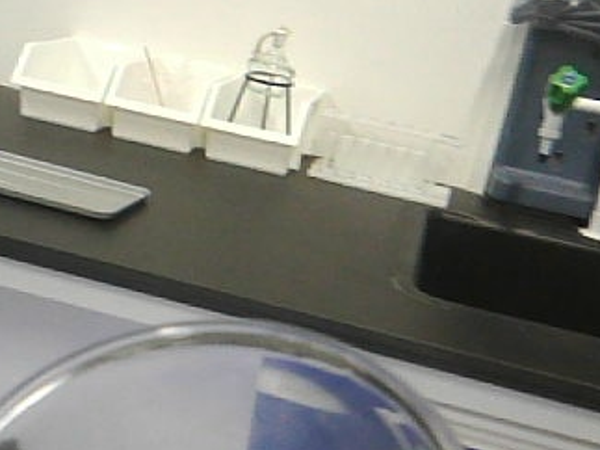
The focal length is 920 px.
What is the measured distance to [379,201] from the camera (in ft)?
4.62

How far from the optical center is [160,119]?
1455 millimetres

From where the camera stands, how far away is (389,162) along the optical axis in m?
1.49

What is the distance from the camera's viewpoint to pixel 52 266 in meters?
0.94

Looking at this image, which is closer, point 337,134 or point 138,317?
point 138,317

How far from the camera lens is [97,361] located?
0.11m

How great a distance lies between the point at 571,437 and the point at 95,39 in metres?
1.14

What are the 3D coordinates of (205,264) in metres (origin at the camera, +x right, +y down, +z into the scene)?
(-0.102, 0.043, 0.987)

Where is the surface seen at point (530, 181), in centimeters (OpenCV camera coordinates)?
(36.7, -6.8, 152.4)

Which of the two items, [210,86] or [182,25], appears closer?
[210,86]

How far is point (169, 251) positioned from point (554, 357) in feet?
1.36

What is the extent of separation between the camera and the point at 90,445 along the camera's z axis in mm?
111

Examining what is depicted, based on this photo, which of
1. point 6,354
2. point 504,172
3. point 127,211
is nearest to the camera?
point 127,211

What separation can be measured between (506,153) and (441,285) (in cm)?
28.4

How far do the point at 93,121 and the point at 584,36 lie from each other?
2.528ft

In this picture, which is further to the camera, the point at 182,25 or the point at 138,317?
the point at 182,25

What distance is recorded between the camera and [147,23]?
5.422 feet

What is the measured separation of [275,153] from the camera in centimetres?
144.1

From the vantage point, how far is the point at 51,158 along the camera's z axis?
1.28 m

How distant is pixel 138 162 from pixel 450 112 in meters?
0.56

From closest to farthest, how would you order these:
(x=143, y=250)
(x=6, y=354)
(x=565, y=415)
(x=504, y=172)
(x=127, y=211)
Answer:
(x=565, y=415) → (x=143, y=250) → (x=127, y=211) → (x=6, y=354) → (x=504, y=172)

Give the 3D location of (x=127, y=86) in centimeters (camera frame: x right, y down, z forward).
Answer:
(-28.2, -22.6, 149.7)

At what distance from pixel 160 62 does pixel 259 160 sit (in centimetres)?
30.4
